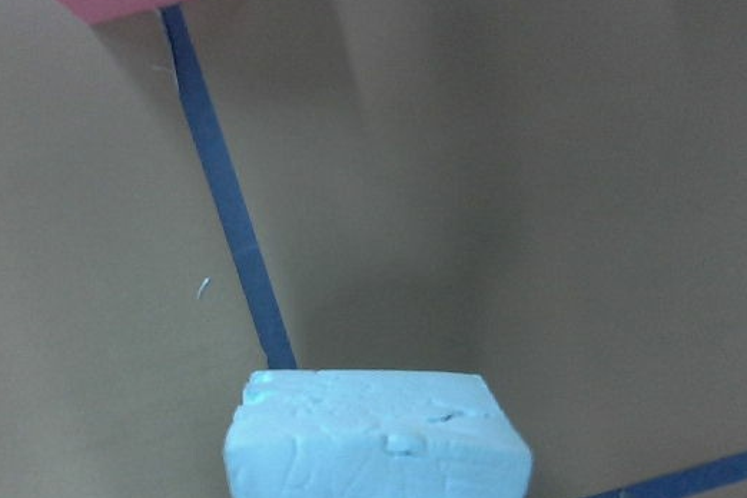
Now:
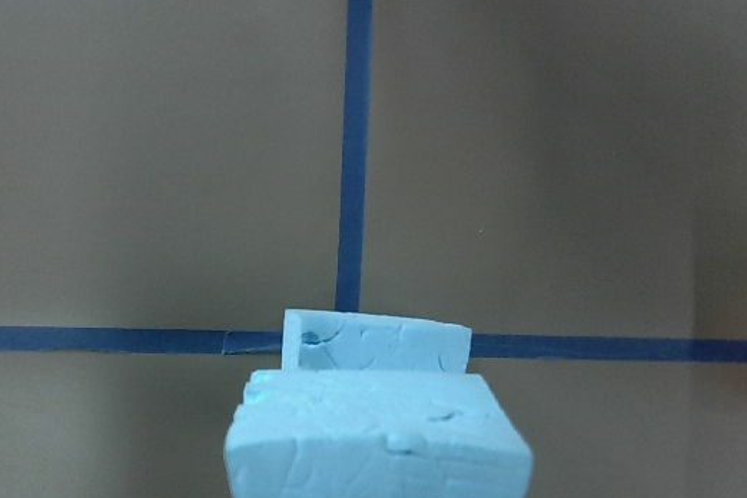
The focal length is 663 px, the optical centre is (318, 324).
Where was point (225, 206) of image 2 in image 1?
out of view
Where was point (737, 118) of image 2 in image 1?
out of view
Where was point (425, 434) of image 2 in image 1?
moved
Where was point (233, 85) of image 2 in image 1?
out of view
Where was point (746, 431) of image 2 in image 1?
out of view
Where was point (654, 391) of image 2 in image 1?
out of view
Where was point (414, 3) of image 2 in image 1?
out of view
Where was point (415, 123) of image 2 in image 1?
out of view
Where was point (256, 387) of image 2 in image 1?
moved
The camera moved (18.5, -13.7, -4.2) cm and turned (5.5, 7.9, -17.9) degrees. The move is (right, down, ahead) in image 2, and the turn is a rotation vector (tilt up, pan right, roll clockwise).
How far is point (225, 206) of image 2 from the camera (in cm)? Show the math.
In image 1: out of view, so can't triangulate
Estimated depth ≈ 27.1 cm
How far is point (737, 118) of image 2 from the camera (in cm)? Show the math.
In image 1: out of view, so can't triangulate
Estimated depth ≈ 28.4 cm
